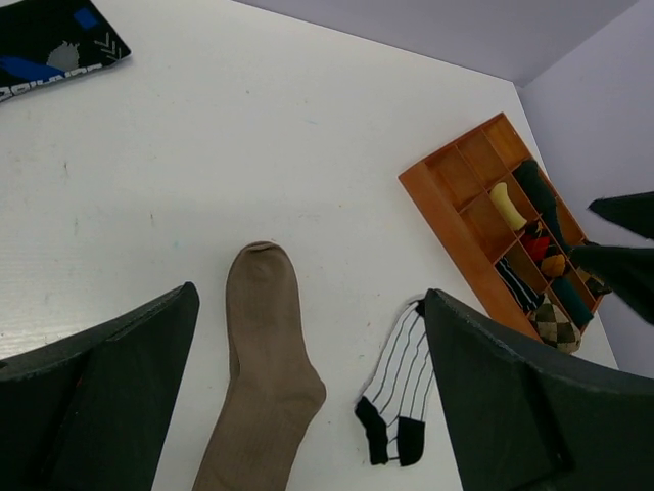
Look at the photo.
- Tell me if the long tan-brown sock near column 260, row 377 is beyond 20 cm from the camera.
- Yes.
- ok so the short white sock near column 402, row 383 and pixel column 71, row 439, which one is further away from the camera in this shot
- It would be the short white sock near column 402, row 383.
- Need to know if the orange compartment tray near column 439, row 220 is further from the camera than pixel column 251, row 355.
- Yes.
